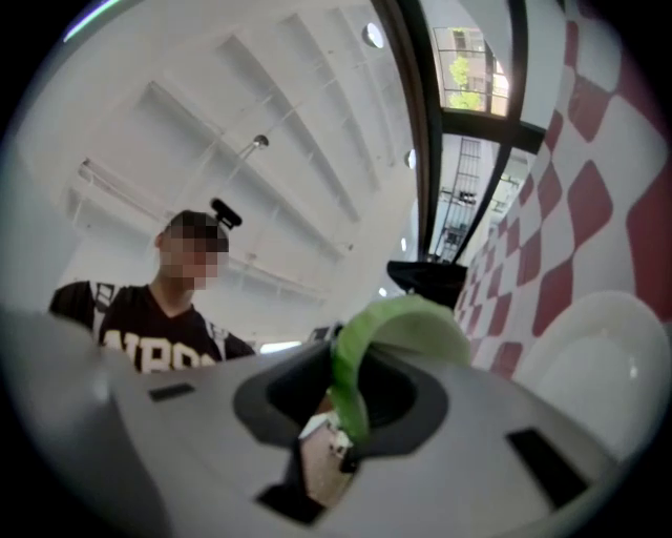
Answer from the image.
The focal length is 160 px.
What's the range from the camera to pixel 370,213? Tell me briefly. The distance from the camera to pixel 370,213 is 5.47 metres.
i need the depth for pixel 366,201
Tell me briefly. The camera depth at pixel 366,201 is 5.66 metres.
I'm wondering how far pixel 370,213 is from pixel 285,270. Use a full sentence. The direct distance between pixel 285,270 and pixel 370,213 works out to 3.58 metres.
What's the distance to pixel 273,293 from the camera position? Tell me briefly. The camera is separated from pixel 273,293 by 3.57 metres.
Tell me the distance from the camera to pixel 299,167. Use a full sentence. Seen from the camera, pixel 299,167 lies at a depth of 3.20 metres.
